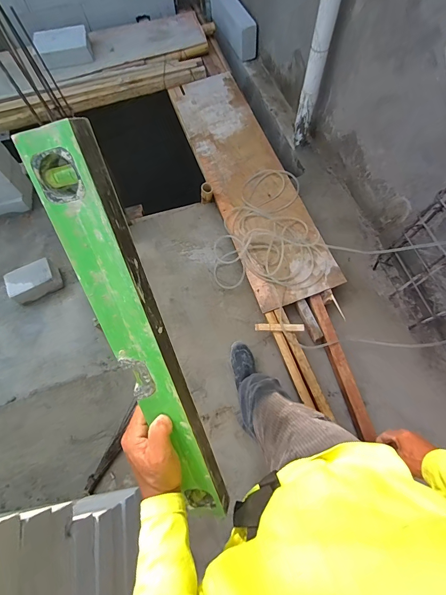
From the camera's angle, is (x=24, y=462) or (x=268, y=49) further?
(x=268, y=49)

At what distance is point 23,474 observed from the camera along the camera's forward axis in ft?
4.28

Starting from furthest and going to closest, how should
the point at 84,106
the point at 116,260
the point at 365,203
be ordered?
1. the point at 84,106
2. the point at 365,203
3. the point at 116,260

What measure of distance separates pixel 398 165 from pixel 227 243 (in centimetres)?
79.7

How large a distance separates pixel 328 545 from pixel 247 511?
0.19 m

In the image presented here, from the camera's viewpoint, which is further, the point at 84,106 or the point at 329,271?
the point at 84,106

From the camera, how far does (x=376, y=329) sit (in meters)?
1.43

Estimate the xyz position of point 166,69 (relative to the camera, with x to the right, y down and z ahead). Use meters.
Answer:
(-0.366, -1.499, 2.022)

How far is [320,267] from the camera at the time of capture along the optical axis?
1.37 metres

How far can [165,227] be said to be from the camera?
5.417ft

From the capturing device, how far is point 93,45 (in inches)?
84.52

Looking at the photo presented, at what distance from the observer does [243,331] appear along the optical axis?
4.729 feet

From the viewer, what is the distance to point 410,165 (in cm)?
117.0

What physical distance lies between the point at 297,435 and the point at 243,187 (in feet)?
4.24

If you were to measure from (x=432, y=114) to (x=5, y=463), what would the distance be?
2028 mm

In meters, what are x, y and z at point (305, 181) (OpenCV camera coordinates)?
(0.470, -0.658, 1.743)

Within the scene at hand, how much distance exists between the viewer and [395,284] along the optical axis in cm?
142.4

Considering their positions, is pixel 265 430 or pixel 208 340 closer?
pixel 265 430

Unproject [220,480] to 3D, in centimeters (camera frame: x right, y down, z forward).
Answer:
(-0.3, 25.5, 45.7)

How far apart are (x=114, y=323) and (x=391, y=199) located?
4.366 ft

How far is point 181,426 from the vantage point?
387 millimetres

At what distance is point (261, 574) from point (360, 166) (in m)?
1.57

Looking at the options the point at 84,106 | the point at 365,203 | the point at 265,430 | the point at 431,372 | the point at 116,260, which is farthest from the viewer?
the point at 84,106
